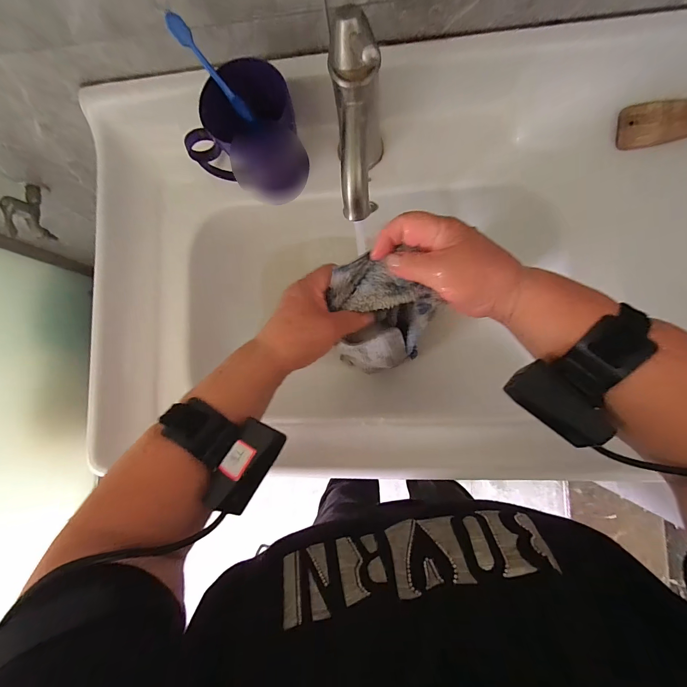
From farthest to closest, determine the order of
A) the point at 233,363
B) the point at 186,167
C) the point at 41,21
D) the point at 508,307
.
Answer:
the point at 186,167 → the point at 41,21 → the point at 233,363 → the point at 508,307

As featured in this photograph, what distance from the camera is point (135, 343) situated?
43.8 centimetres

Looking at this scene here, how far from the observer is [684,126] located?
0.37 m

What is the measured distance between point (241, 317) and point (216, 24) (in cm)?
31.8

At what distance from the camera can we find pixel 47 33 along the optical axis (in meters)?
0.34

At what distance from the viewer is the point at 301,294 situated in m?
0.32

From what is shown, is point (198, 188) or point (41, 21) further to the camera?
point (198, 188)

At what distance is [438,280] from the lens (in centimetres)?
27.7

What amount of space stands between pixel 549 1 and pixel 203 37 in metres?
0.34

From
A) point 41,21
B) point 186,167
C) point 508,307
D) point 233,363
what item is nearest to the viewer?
point 508,307

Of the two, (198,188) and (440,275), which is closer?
(440,275)

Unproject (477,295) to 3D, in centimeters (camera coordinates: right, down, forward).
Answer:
(10.5, -3.8, 26.7)

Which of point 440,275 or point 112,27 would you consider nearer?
point 440,275

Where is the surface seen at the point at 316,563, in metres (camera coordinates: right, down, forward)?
(-0.018, 0.144, 0.222)

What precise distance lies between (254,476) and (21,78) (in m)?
0.53

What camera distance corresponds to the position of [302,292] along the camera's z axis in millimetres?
324

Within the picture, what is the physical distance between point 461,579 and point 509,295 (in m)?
0.19

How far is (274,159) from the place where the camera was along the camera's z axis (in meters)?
0.41

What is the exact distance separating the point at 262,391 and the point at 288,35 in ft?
1.18

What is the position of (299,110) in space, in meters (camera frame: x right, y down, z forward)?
(-0.057, -0.297, 0.435)

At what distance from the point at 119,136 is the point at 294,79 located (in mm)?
228

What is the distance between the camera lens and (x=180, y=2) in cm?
31.8

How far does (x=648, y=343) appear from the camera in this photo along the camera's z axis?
0.22m
